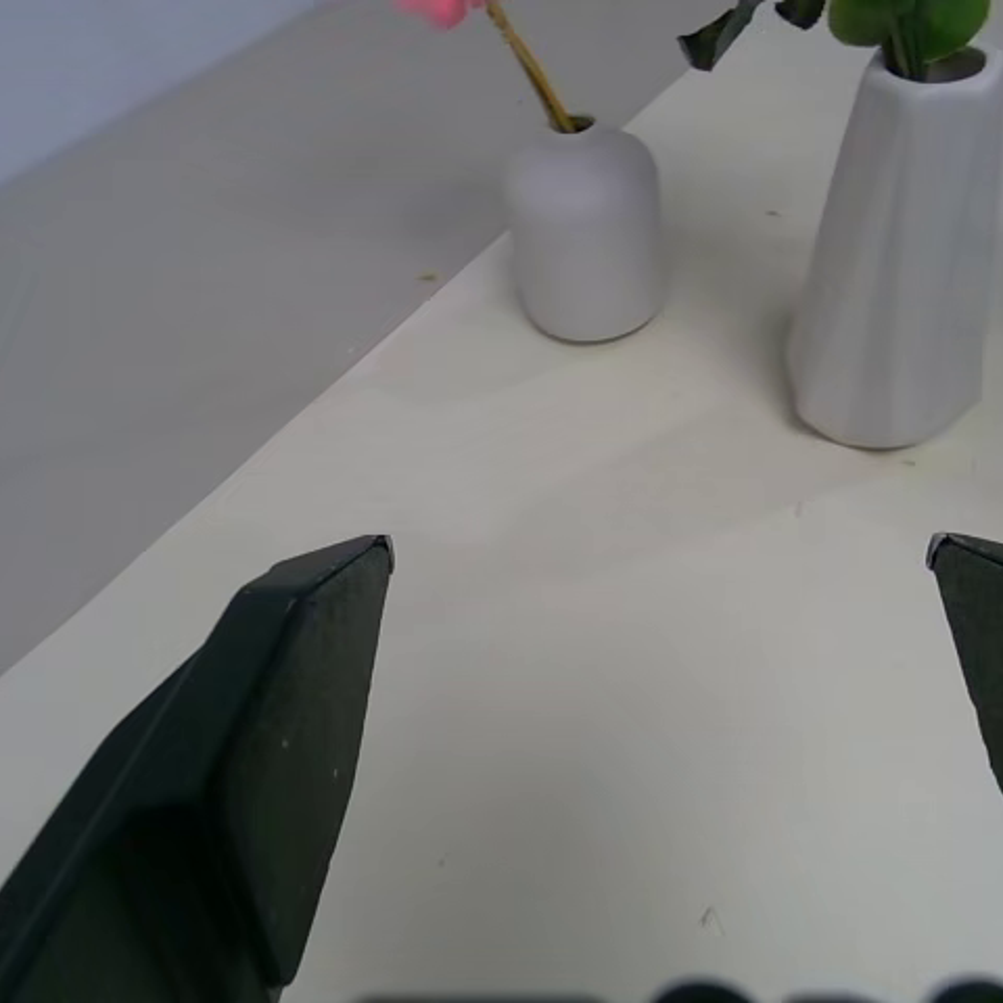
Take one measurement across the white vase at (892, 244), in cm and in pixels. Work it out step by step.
Real size ≈ 5.9 cm
Endpoints: (817, 237), (991, 255)
Apparent size = √((991 − 817)² + (255 − 237)²) = 175 px
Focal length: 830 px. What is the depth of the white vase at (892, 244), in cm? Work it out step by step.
Distance from the camera = focal length × real size / apparent size = 830 × 5.9 / 175 = 28.0 cm
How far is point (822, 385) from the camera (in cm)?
32.2
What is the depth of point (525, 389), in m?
0.38
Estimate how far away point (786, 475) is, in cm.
33.4
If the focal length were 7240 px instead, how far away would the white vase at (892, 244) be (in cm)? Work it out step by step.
Distance from the camera = focal length × real size / apparent size = 7240 × 5.9 / 175 = 244.1 cm
